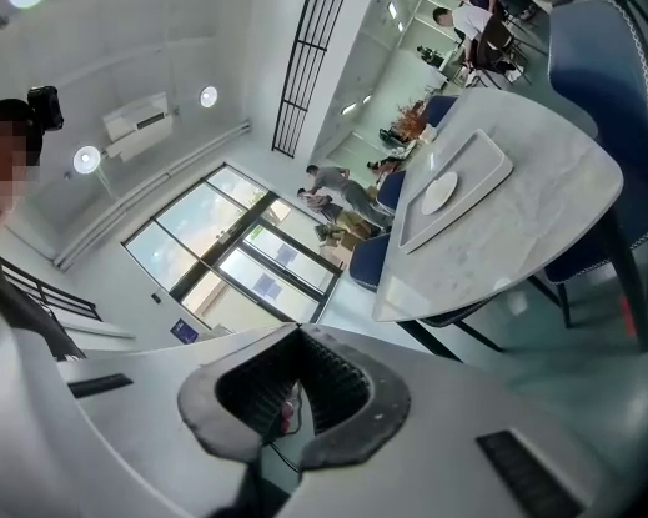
Work out how far point (x=328, y=246) is from the camera's viewpoint. Give it in m. Number only.
3.86
How far away from the viewer does point (x=350, y=139) sit, in m? Number only.
5.44
how far between point (x=180, y=310) and point (x=393, y=111)
Give it in m. Number only.
7.32
Which has more distance from the camera: point (x=393, y=111) or point (x=260, y=112)?
point (x=393, y=111)
Which is farther from the spot the photo was taken from, point (x=435, y=182) or point (x=260, y=126)?
point (x=260, y=126)
Estimate the distance between the camera and point (x=180, y=310). Give it in m. Number only.
2.72
